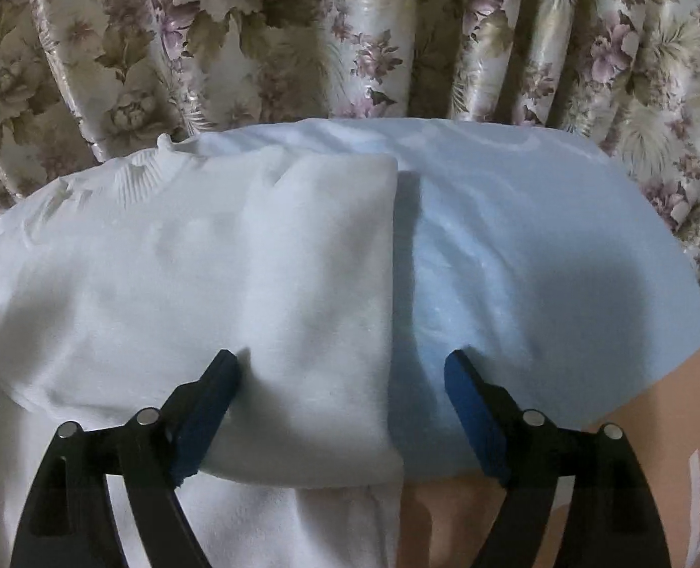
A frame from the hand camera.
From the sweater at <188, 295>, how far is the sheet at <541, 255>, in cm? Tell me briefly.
The sweater at <188, 295> and the sheet at <541, 255> sit about 18.0 centimetres from each other.
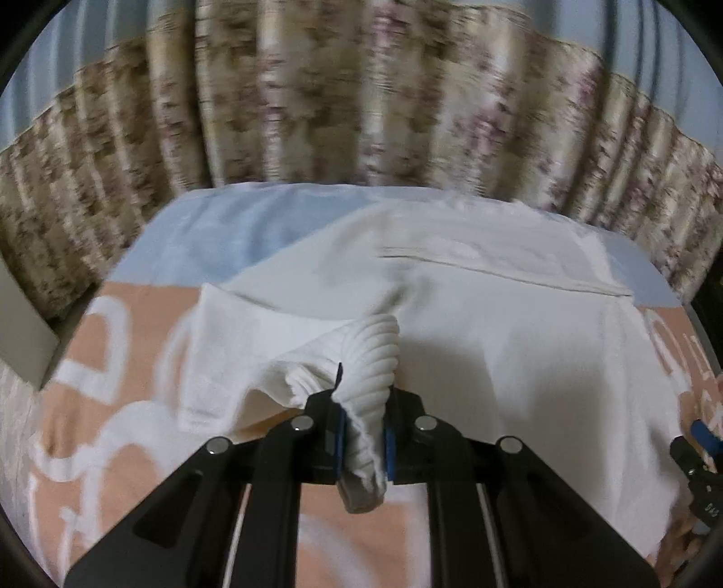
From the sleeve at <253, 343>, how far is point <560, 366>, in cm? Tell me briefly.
The sleeve at <253, 343> and point <560, 366> sit about 26.2 centimetres from each other.
